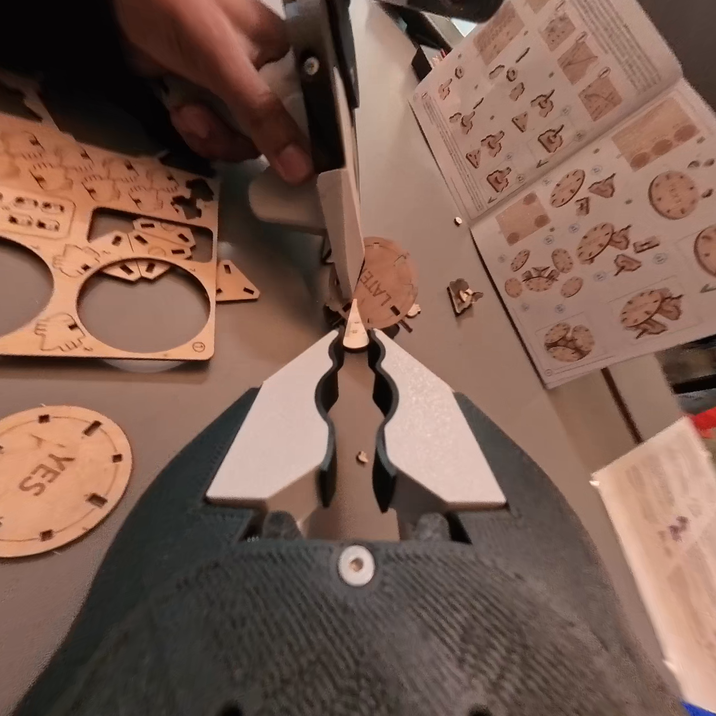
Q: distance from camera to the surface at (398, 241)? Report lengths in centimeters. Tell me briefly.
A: The depth at the surface at (398, 241) is 26.2 cm.
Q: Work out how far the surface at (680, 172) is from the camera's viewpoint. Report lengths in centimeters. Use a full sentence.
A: The surface at (680, 172) appears at a camera distance of 22.2 cm.
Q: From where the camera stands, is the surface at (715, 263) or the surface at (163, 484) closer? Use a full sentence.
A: Between the surface at (715, 263) and the surface at (163, 484), the one that comes first in depth is the surface at (163, 484).
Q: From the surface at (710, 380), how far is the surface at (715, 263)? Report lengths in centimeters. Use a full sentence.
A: A string stretched from the surface at (710, 380) to the surface at (715, 263) would measure 179.4 cm.
